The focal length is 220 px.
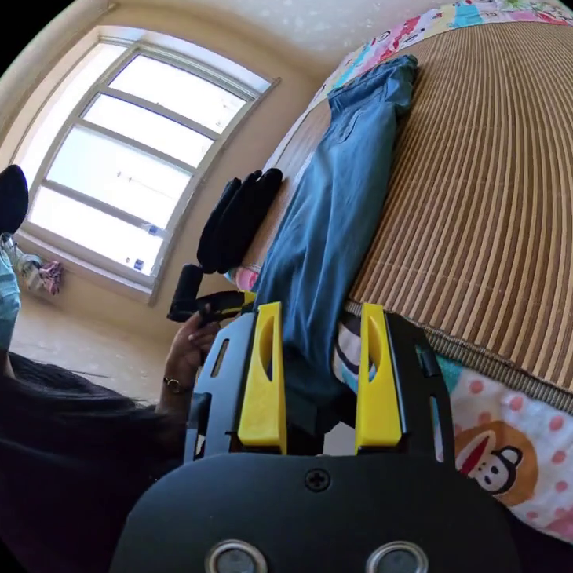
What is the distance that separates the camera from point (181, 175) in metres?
1.406

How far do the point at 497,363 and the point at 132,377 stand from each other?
1313 millimetres

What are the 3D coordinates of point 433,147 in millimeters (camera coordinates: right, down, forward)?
(156, -161, 184)

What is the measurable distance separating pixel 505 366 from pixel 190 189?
172.0 centimetres

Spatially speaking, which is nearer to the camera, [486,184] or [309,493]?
[309,493]

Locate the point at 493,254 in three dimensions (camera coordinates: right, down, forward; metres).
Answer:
(0.139, -0.026, 0.107)

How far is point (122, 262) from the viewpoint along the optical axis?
1.336 metres

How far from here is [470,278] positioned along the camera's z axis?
0.117 m

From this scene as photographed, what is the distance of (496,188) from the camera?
115mm

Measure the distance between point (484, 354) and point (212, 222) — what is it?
688mm

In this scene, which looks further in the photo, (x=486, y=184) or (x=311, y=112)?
(x=311, y=112)

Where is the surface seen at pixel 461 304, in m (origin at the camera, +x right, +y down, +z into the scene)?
(0.115, 0.009, 0.116)

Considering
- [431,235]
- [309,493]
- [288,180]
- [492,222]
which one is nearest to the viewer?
[309,493]

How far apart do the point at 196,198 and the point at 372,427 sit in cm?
158.1

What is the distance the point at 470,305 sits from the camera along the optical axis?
11.0 centimetres

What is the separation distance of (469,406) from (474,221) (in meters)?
0.135

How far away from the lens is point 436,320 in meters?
0.126

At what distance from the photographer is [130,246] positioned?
134.6 cm

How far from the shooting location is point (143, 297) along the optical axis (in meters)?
1.341

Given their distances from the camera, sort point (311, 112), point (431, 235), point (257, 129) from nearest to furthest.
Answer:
point (431, 235), point (311, 112), point (257, 129)

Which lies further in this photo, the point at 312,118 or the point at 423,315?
the point at 312,118

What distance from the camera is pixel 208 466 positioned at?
44 millimetres

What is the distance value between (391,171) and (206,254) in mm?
558
